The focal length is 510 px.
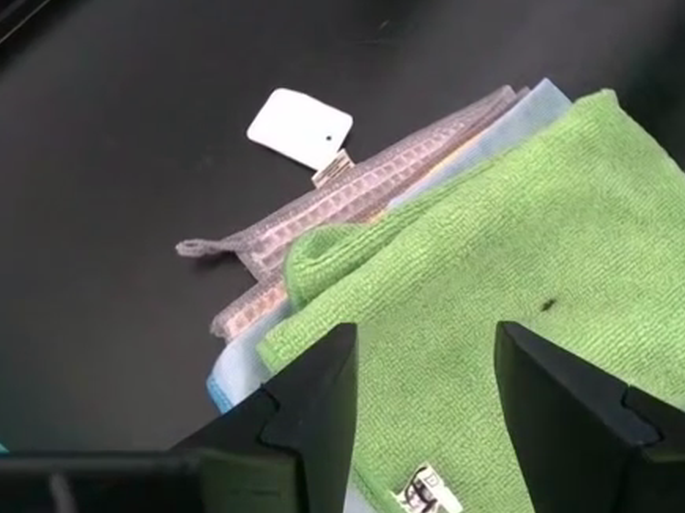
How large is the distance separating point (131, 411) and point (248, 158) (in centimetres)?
13.9

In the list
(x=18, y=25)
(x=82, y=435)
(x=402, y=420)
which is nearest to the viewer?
(x=402, y=420)

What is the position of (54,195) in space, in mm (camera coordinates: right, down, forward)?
(-147, -31, 271)

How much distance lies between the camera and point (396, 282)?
201 mm

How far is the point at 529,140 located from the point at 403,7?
14.1cm

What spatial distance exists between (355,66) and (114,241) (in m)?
0.163

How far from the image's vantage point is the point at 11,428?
0.240 m

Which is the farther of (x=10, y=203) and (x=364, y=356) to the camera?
(x=10, y=203)

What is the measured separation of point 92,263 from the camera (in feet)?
0.861

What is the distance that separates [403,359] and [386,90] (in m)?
0.165

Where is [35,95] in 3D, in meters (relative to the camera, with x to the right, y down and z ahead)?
(-0.165, -0.087, 0.286)

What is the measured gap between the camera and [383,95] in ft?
0.964

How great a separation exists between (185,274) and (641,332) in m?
0.215

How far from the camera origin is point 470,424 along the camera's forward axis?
199mm

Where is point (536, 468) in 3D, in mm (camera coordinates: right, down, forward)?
(32, 35, 82)

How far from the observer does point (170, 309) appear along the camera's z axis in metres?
0.258

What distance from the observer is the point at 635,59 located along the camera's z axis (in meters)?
0.308

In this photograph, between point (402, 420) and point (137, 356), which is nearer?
point (402, 420)

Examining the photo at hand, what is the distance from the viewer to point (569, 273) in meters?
0.217

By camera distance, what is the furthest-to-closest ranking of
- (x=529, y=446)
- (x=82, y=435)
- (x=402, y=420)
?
1. (x=82, y=435)
2. (x=402, y=420)
3. (x=529, y=446)

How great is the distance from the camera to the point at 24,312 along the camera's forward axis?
0.836ft

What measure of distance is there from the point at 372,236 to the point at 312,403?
0.143 metres

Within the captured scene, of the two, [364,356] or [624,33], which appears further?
[624,33]
